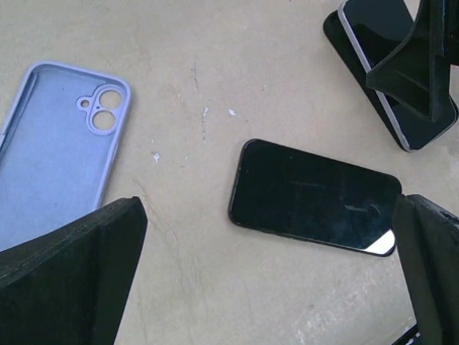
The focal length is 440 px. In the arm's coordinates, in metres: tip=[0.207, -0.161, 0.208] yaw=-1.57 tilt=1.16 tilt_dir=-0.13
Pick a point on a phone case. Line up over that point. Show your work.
Phone case: at (56, 148)
Where the gripper would land: (207, 241)
Offset right in the picture ≈ -0.113 m
Offset up in the picture ≈ 0.063 m
Picture right, in the arm's axes = (cos(yaw), sin(yaw)) = (cos(-1.57), sin(-1.57)) = (0.001, -1.000)
Picture up, in the arm's axes = (-sin(yaw), cos(yaw)) = (1.000, 0.001)
Move = offset right × picture right + offset up × picture up = -0.113 × (0.001, -1.000) + 0.063 × (1.000, 0.001) = (0.063, 0.113) m
New position = tip + move = (0.207, -0.161) + (0.063, 0.113) = (0.270, -0.048) m
Length of the move = √(0.063² + 0.113²) = 0.129 m
Lined up already (within 0.02 m)? 0.129 ≥ 0.02, so no
